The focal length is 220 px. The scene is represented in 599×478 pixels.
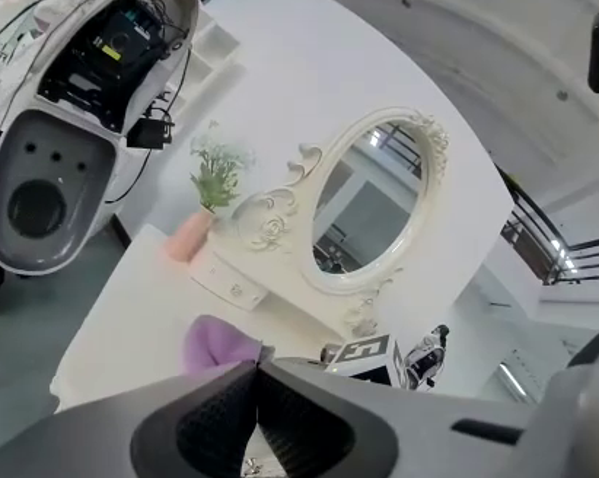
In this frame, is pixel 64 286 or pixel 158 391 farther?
pixel 64 286

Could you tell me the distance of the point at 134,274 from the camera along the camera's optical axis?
270 millimetres

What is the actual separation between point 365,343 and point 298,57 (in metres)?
2.078

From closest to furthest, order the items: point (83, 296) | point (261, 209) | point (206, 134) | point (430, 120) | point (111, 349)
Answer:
point (111, 349)
point (206, 134)
point (261, 209)
point (430, 120)
point (83, 296)

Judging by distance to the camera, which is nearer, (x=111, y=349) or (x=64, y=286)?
(x=111, y=349)

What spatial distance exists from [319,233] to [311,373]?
11.255 ft

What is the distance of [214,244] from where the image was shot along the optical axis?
406 millimetres

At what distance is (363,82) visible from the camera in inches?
57.46

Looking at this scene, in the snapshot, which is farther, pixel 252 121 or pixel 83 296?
pixel 252 121

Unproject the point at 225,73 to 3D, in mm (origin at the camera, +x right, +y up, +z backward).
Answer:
(-566, 1440, -1580)

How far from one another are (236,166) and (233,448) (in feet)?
1.274

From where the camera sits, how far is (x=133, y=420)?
1.59 inches

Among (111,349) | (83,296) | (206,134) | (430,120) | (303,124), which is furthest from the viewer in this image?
(303,124)

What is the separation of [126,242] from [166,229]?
0.418m

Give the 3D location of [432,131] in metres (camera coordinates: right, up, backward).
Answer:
(0.460, 0.362, -0.690)

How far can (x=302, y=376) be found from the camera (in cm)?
8.6

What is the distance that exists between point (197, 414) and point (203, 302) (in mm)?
353

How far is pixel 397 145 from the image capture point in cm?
357.1

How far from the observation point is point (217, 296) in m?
0.434

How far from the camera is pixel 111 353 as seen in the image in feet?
0.475

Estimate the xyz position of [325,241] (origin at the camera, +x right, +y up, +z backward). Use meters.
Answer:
(0.412, -0.033, -3.494)

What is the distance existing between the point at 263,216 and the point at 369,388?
0.489 meters

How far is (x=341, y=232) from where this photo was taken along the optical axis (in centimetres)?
348.4
